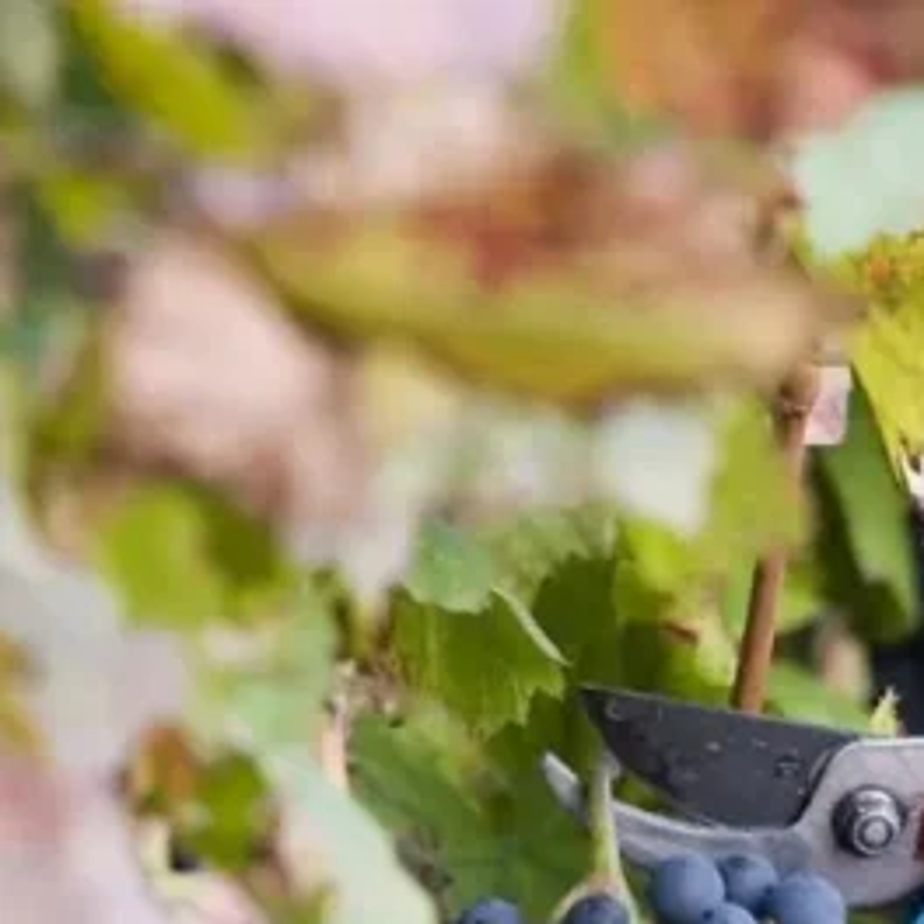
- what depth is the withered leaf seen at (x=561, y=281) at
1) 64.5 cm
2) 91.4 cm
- 1
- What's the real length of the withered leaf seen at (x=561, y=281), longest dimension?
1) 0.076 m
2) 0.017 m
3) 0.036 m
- 1
